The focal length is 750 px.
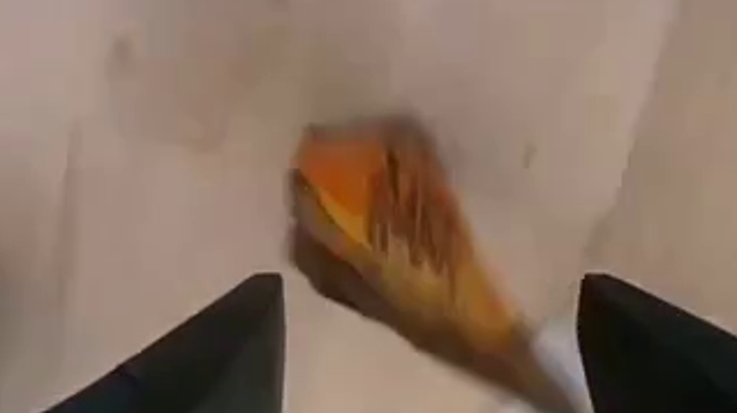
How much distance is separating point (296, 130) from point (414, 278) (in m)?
0.092

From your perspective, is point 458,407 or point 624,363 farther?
point 458,407

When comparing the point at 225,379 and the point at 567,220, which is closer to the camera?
the point at 225,379

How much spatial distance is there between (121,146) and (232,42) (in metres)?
0.047

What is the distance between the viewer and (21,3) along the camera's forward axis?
21.7cm

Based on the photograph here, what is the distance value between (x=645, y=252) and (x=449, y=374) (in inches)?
3.36

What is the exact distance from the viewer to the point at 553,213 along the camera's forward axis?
0.265 metres

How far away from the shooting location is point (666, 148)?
26.7 centimetres

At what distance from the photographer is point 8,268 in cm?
23.6

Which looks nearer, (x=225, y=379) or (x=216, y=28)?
(x=225, y=379)

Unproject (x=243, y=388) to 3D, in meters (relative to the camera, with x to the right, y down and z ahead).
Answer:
(-0.013, 0.020, 0.081)

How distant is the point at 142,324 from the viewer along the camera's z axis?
0.249 m

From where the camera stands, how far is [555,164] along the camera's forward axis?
10.26 inches

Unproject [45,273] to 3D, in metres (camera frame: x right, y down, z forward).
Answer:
(-0.103, 0.021, 0.239)

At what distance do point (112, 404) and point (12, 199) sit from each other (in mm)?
186

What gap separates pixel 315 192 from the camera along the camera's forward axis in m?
0.170

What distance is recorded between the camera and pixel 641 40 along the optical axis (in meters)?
0.254

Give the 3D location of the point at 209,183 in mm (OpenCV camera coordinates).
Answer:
(-51, -8, 241)

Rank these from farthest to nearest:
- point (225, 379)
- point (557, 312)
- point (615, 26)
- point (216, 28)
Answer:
point (557, 312) → point (615, 26) → point (216, 28) → point (225, 379)

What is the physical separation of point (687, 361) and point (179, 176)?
187 mm

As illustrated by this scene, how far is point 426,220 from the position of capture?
19.0cm

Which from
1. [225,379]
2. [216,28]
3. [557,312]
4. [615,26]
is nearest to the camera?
[225,379]

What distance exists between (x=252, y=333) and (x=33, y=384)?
0.196m
